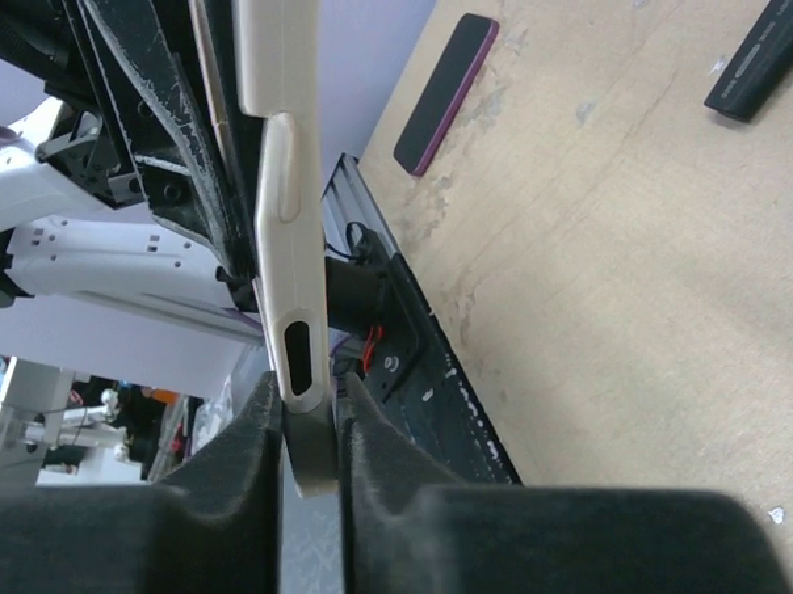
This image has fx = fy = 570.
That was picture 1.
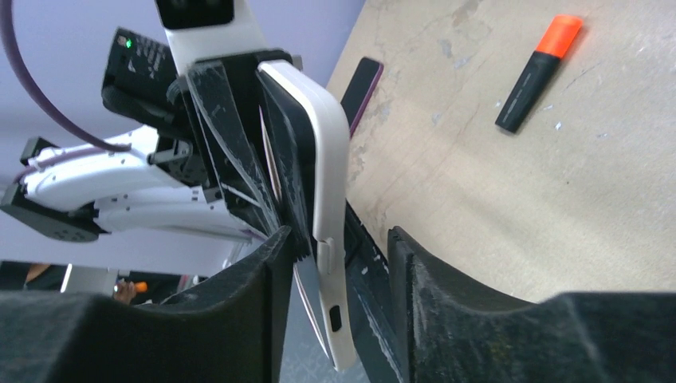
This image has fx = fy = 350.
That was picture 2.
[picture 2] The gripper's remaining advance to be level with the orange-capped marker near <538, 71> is 20 cm.
